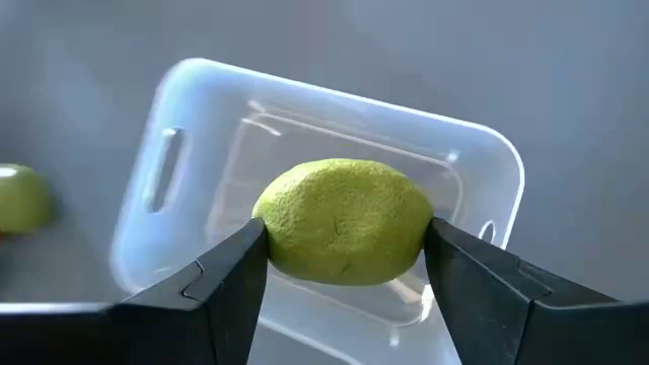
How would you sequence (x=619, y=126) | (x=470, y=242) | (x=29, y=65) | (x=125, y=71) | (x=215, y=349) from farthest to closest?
(x=29, y=65)
(x=125, y=71)
(x=619, y=126)
(x=470, y=242)
(x=215, y=349)

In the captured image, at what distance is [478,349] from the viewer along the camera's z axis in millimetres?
76

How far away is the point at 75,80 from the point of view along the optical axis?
1.007ft

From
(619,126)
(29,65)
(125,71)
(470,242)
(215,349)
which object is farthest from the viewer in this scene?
(29,65)

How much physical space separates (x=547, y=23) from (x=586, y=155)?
0.091 metres

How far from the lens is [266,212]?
0.102m

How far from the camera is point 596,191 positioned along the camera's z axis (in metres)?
0.207

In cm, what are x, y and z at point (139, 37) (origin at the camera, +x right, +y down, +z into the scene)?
(-16.4, -13.0, 29.2)

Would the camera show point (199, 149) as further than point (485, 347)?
Yes

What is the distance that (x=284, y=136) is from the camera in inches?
9.97

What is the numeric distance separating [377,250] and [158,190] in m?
0.169

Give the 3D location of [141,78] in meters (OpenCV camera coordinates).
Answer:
(-0.160, -0.092, 0.289)

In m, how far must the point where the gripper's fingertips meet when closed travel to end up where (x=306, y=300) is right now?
0.155

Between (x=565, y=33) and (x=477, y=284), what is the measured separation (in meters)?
0.223

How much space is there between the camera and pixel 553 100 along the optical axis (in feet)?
0.705

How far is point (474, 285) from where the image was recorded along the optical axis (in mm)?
76

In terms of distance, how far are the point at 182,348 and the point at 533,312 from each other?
0.197 ft

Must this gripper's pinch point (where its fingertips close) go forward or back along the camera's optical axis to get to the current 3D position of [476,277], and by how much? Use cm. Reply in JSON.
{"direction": "back", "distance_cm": 3.4}

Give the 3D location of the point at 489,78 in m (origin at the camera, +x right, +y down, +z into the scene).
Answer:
(0.113, -0.071, 0.224)

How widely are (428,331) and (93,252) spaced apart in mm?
287

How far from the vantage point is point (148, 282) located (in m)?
0.197

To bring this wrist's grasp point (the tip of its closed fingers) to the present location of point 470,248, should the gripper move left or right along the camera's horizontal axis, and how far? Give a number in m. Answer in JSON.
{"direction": "right", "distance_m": 0.026}

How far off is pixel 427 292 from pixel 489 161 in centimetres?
10.2

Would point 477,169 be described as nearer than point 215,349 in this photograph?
No

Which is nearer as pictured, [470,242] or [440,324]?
[470,242]

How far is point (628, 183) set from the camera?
0.668 feet

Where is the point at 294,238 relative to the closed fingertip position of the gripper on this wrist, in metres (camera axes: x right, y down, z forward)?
(-0.019, -0.002, -0.012)
